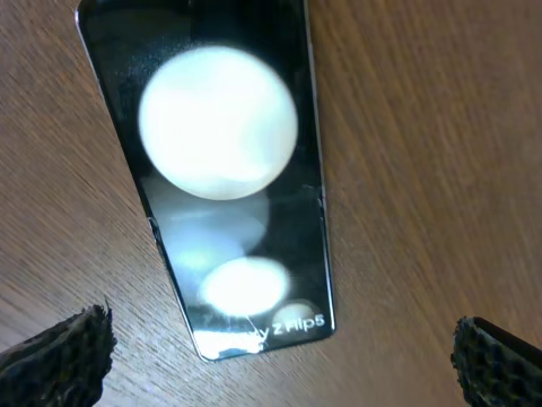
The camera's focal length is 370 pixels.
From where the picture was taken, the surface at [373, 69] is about 0.140 meters away.
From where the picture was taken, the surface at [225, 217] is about 0.153 meters away.
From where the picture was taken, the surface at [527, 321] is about 0.215 meters away.
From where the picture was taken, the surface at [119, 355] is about 0.189 meters away.
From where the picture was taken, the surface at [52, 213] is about 0.152 meters away.
